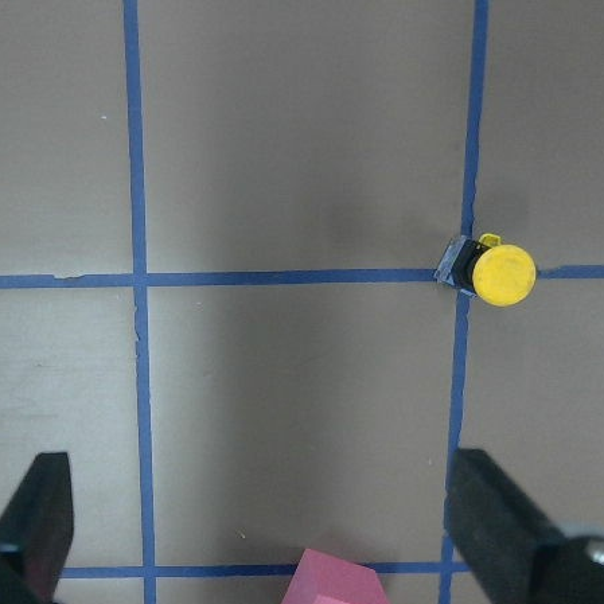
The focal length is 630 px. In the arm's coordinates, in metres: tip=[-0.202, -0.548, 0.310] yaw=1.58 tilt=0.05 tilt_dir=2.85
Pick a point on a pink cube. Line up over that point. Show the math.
Pink cube: at (335, 595)
Going straight down, the gripper lands at: (232, 299)
Offset right in the picture ≈ 0.068 m
Offset up in the picture ≈ -0.206 m
Picture right, in the arm's axes = (cos(yaw), sin(yaw)) = (cos(1.58), sin(1.58)) = (-0.009, 1.000)
Picture up, in the arm's axes = (-sin(yaw), cos(yaw)) = (-1.000, -0.009)
Move = offset right × picture right + offset up × picture up = 0.068 × (-0.009, 1.000) + (-0.206) × (-1.000, -0.009) = (0.205, 0.070) m
Goal = tip + move = (-0.202, -0.548) + (0.205, 0.070) = (0.003, -0.478) m
Distance to move = √(0.205² + 0.070²) = 0.217 m
Lined up to begin with (within 0.02 m)? 0.217 ≥ 0.02, so no
